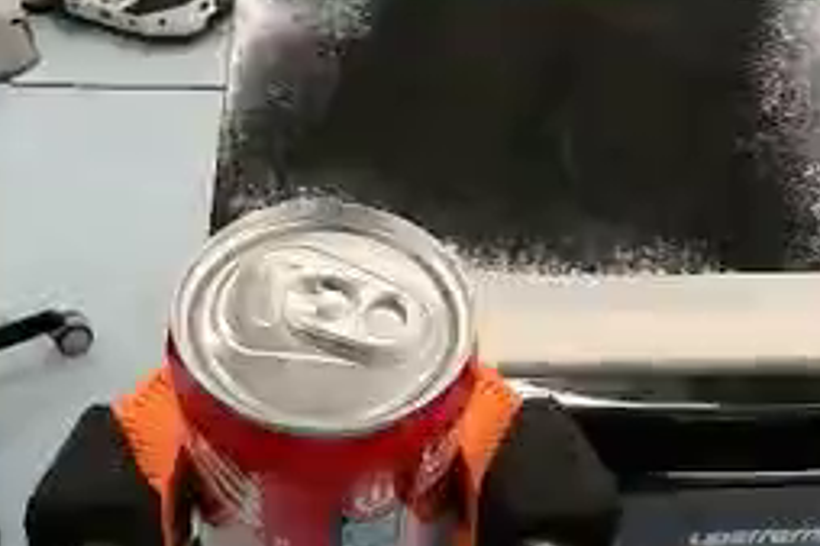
What's the minimum gripper opening that fits around the silver lid at (324,311)? Use inches. Digits only.
Answer:
2.2
